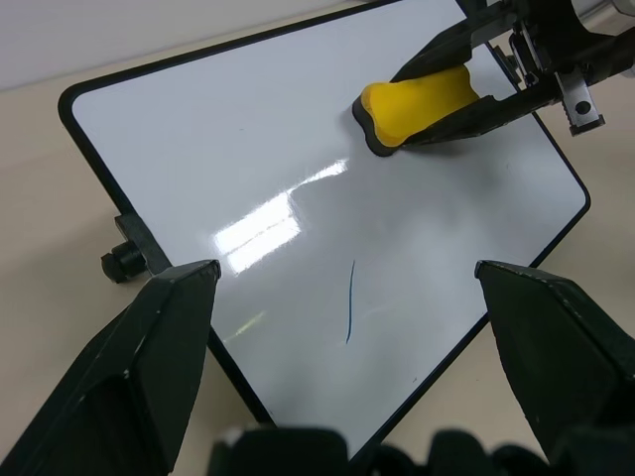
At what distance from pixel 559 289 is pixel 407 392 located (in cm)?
12.2

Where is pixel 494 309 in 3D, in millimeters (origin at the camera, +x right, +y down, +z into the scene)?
(44, 18, 97)

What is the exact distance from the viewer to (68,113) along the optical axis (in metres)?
0.152

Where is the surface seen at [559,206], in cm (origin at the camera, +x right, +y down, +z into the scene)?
(16.6, -2.3, 26.6)

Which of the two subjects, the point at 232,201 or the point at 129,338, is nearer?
the point at 129,338

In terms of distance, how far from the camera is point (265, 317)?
0.535 feet

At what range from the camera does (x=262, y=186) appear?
17.8 cm

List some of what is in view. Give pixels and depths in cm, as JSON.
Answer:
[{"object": "small black knob", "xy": [122, 264], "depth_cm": 14.0}]

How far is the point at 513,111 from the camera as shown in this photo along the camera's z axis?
198 millimetres

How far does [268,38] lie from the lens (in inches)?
7.95

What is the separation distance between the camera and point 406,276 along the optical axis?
0.651 feet

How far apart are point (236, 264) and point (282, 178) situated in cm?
4.7

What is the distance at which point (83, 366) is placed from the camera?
60mm

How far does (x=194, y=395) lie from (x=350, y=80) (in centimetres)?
18.4

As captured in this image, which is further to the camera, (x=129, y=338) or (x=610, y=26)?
(x=610, y=26)

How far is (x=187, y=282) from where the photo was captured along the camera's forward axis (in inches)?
3.23

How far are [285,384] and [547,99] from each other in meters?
0.185

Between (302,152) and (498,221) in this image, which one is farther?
(498,221)
